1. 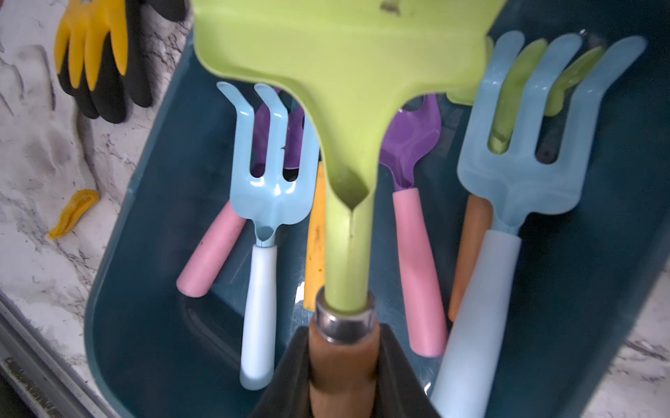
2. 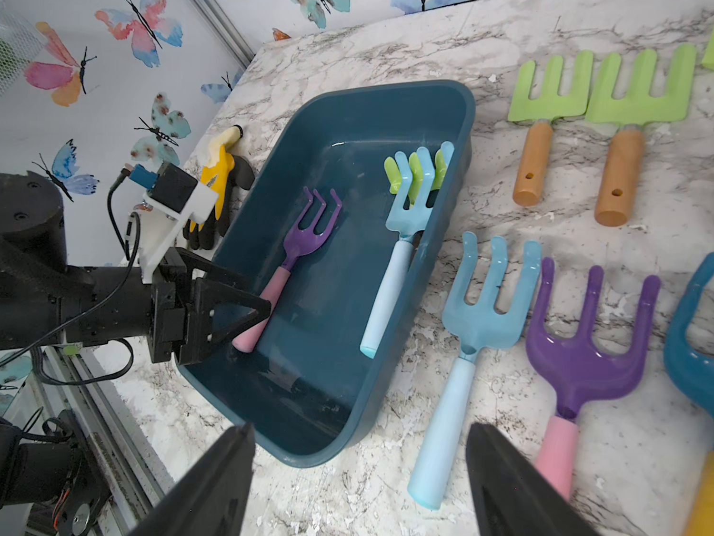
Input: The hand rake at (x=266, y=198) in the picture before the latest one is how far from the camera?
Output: 17.2 centimeters
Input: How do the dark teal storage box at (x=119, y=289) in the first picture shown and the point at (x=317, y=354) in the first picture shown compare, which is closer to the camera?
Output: The point at (x=317, y=354) in the first picture shown
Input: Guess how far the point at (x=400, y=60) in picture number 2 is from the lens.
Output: 47.7 centimeters
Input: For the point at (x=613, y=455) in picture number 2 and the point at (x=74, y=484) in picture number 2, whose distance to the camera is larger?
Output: The point at (x=74, y=484) in picture number 2
